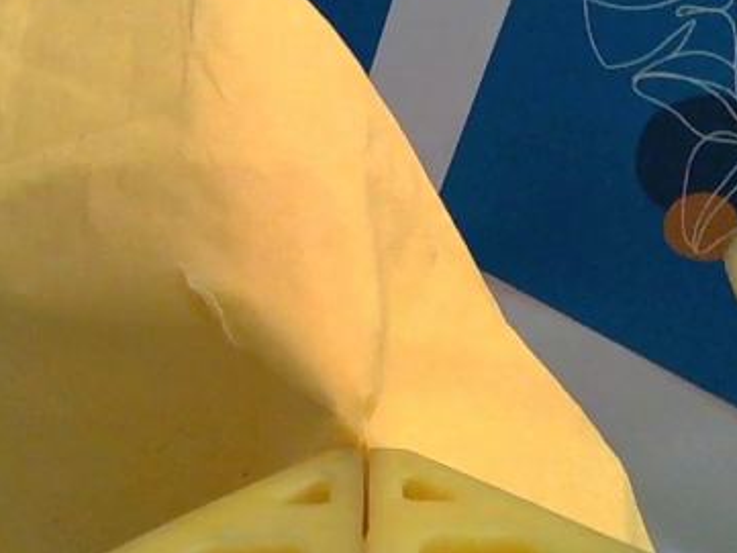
need distance the spot at (50,123) to the yellow paper sheet near (152,219)
About 0.024 meters.

what is distance of the yellow paper sheet near (152,219) to the camera
About 0.102 meters.

which one is more distant the spot at (627,368) or the spot at (315,92)
The spot at (627,368).

How far off is the spot at (284,288) from whoever took this picture?
About 0.100 meters.

what is distance of the spot at (192,133) to the camera
About 0.103 meters.

I need the actual distance from the spot at (307,217) to the spot at (192,133), not the on-screen one.
About 0.019 meters.

distance from camera to the spot at (274,139)?
About 0.104 meters.

